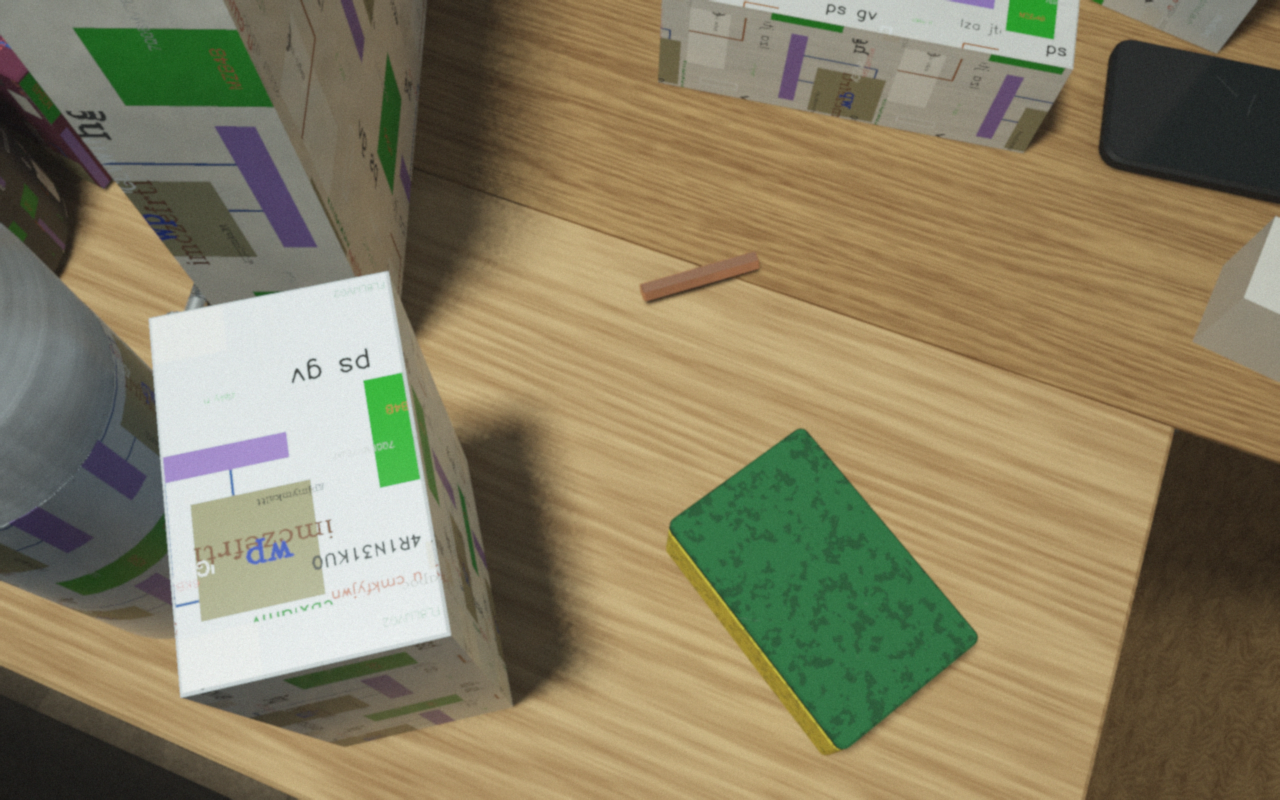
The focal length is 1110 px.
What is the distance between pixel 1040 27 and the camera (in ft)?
1.47

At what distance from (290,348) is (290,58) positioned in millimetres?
87

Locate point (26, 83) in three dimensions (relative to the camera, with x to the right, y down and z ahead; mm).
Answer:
(-230, -119, 416)

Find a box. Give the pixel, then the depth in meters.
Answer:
(320,518), 0.266 meters

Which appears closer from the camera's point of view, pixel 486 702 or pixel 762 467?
pixel 486 702

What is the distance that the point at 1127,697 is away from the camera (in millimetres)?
1139

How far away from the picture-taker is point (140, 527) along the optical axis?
1.060 ft

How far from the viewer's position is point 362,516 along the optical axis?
0.27m

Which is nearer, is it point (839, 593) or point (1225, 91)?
point (839, 593)

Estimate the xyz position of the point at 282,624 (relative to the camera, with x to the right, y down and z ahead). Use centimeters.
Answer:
(-8.3, 5.2, 25.7)

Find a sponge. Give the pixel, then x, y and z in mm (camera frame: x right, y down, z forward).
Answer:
(817, 591), at (62, 67, 387)

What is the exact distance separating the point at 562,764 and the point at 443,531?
0.15 meters

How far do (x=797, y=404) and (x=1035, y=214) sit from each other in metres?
0.14

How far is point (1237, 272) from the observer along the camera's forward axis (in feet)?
1.48

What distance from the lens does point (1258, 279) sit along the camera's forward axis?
42.8cm

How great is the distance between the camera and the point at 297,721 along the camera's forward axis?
1.056 ft

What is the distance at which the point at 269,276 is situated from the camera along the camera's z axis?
0.39 m

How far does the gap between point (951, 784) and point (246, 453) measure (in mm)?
275
